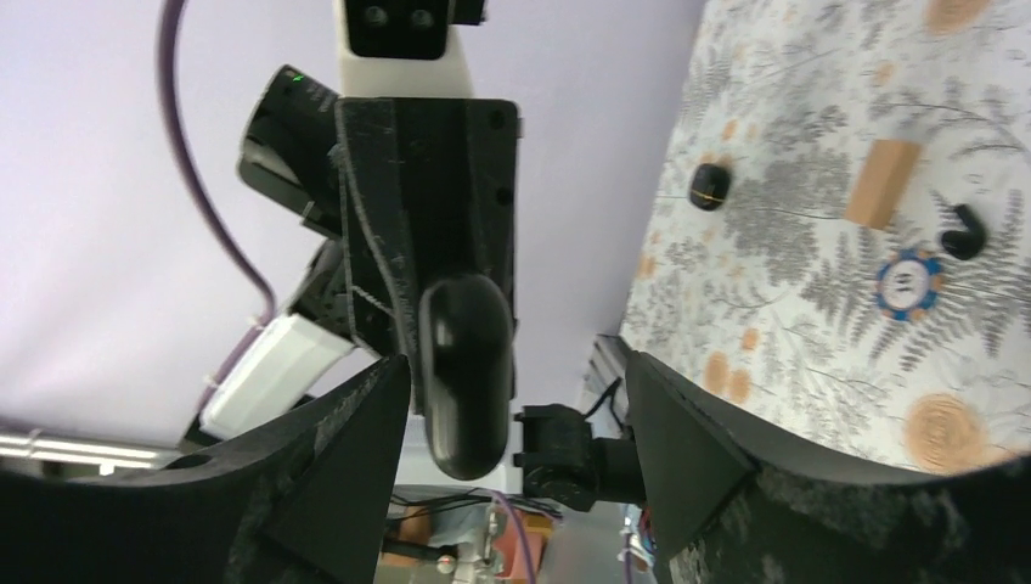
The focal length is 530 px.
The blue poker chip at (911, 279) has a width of 3.5 cm.
